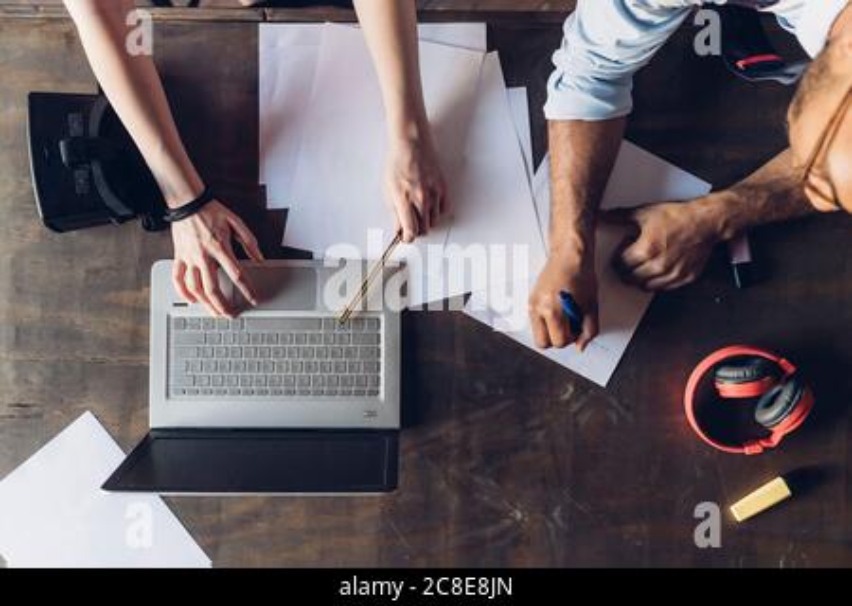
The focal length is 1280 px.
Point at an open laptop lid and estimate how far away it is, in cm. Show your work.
Location: (262, 463)
Edge pixels: (106, 481), (398, 459)
Span in the image = √((398 - 106)² + (481 - 459)²) = 293 px
Real span ≈ 35.0 cm
Depth = focal length · real span / span in the image = 1280 · 35.0 / 293 = 152.9 cm
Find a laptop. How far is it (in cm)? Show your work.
Location: (267, 391)
Edge pixels: (105, 485), (396, 364)
Span in the image = √((396 - 105)² + (485 - 364)²) = 315 px
Real span ≈ 39.6 cm
Depth = focal length · real span / span in the image = 1280 · 39.6 / 315 = 160.9 cm
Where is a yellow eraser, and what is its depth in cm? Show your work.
Location: (762, 499)
Edge pixels: (733, 516), (786, 485)
Span in the image = √((786 - 733)² + (516 - 485)²) = 61 px
Real span ≈ 7.7 cm
Depth = focal length · real span / span in the image = 1280 · 7.7 / 61 = 161.6 cm
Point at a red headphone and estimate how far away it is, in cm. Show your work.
Location: (752, 383)
Edge pixels: (692, 374), (809, 411)
Span in the image = √((809 - 692)² + (411 - 374)²) = 123 px
Real span ≈ 15.2 cm
Depth = focal length · real span / span in the image = 1280 · 15.2 / 123 = 158.2 cm
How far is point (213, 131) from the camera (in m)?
1.643
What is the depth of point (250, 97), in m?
1.643
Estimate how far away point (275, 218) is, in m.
1.637
